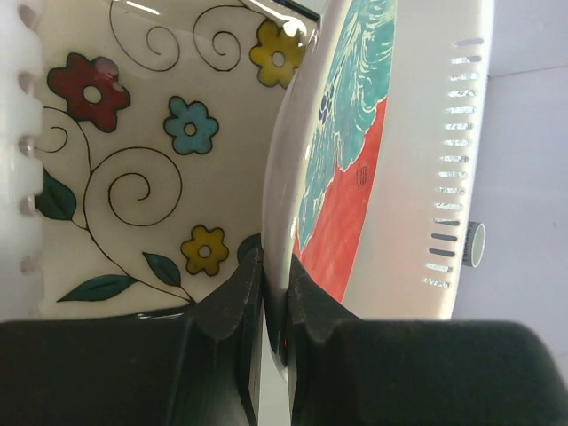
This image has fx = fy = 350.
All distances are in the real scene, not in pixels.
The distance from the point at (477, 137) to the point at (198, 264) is 217 millimetres.
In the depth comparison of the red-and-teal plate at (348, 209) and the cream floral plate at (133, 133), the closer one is the cream floral plate.
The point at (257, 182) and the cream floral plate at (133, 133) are 89 millimetres apart.
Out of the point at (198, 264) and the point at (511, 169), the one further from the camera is the point at (511, 169).
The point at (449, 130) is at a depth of 253 millimetres.
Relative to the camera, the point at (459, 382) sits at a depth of 30 millimetres.
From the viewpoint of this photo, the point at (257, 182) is 250 millimetres away.
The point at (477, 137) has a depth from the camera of 250 millimetres.
